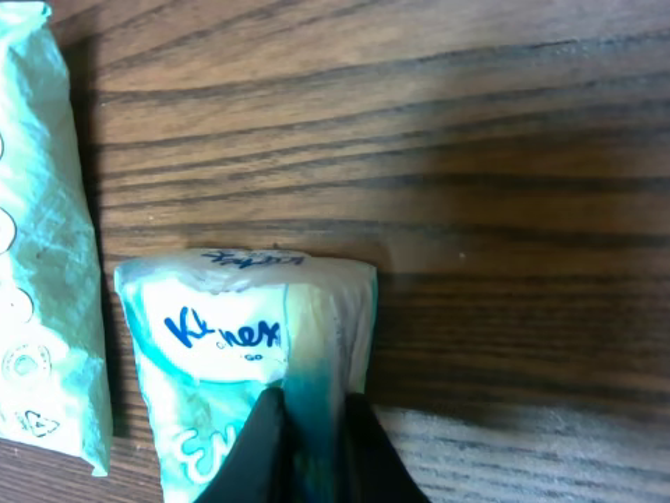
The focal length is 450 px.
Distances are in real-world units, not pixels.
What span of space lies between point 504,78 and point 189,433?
9.4 centimetres

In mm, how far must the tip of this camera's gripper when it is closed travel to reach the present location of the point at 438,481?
32

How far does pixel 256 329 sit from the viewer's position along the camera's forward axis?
8.0cm

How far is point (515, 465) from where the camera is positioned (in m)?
0.096

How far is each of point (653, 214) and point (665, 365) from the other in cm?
2.8

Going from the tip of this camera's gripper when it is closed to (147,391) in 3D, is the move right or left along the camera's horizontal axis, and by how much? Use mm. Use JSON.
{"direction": "left", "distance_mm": 39}

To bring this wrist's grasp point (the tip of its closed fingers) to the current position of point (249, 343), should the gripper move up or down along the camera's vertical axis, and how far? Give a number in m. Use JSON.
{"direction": "up", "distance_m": 0.018}

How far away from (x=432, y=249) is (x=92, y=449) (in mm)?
109

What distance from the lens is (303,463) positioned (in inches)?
3.01

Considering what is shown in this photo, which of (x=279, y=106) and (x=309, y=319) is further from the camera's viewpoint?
(x=279, y=106)

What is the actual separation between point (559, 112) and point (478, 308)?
3.9cm

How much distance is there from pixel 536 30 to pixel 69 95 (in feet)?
0.338

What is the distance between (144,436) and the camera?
0.449 feet

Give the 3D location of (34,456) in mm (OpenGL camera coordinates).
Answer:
(-110, -75, -162)

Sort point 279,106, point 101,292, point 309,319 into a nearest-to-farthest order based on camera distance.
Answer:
point 309,319, point 279,106, point 101,292

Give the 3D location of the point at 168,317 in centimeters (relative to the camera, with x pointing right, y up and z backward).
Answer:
(-3.2, -1.3, -8.6)

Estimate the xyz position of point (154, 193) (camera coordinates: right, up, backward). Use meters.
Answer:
(-0.046, 0.015, -0.114)

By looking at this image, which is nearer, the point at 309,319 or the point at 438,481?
the point at 309,319

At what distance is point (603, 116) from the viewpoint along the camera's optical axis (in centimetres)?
7.6

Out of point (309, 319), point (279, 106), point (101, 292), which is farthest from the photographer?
point (101, 292)

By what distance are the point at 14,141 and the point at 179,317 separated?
56mm

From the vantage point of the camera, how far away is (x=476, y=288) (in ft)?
0.296

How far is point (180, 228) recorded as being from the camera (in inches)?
4.47

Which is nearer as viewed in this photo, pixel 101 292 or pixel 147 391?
pixel 147 391

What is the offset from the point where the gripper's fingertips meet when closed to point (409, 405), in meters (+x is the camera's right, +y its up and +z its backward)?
(0.018, 0.000, -0.006)

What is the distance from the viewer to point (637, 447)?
3.39 inches

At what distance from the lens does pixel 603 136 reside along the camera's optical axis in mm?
77
